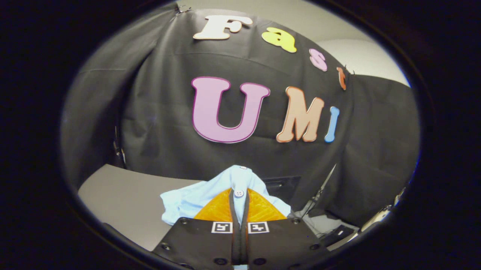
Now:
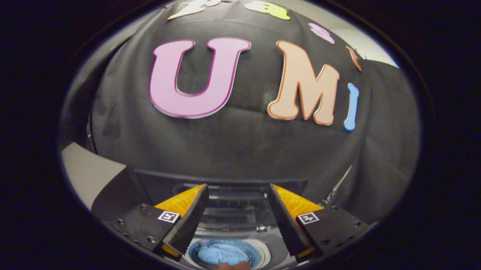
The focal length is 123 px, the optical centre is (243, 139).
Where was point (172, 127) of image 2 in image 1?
[212, 149]
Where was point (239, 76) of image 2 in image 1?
[260, 116]
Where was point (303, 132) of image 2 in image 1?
[297, 147]
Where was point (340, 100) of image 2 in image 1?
[322, 122]
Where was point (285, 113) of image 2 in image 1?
[286, 138]
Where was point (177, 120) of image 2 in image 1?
[216, 144]
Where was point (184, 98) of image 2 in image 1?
[223, 130]
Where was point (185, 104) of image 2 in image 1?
[224, 134]
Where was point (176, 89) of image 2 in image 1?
[218, 123]
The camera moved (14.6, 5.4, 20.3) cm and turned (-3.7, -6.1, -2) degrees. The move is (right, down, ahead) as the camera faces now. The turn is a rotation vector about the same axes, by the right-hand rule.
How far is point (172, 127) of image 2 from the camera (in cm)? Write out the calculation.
Same point in image 1: (212, 149)
Lens distortion: too large to triangulate
Depth by eye ≈ 34.2 cm
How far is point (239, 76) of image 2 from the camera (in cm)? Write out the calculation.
Same point in image 1: (260, 116)
Lens distortion: too large to triangulate
Depth by eye ≈ 30.5 cm
